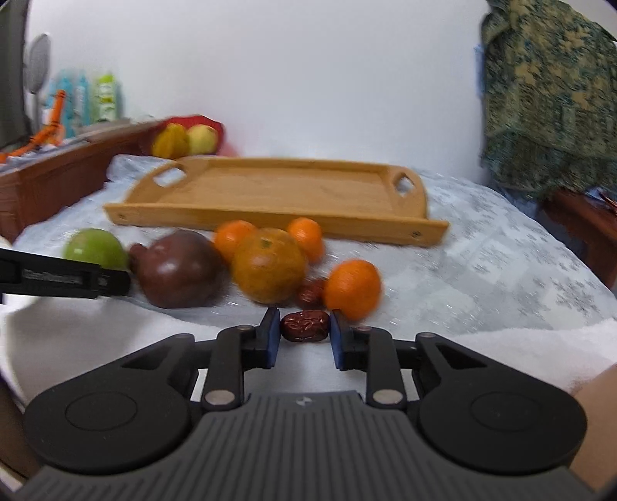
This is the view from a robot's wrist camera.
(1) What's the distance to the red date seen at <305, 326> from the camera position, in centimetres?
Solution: Roughly 13.4 centimetres from the viewpoint.
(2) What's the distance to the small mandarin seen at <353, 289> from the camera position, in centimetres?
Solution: Roughly 17.0 centimetres from the viewpoint.
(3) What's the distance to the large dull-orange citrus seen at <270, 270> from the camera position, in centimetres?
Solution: Roughly 17.6 centimetres from the viewpoint.
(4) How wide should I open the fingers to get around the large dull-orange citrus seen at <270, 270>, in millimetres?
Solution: That'd be about 49 millimetres.
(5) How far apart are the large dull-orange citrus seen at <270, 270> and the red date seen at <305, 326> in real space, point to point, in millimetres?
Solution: Roughly 53 millimetres in a straight line.
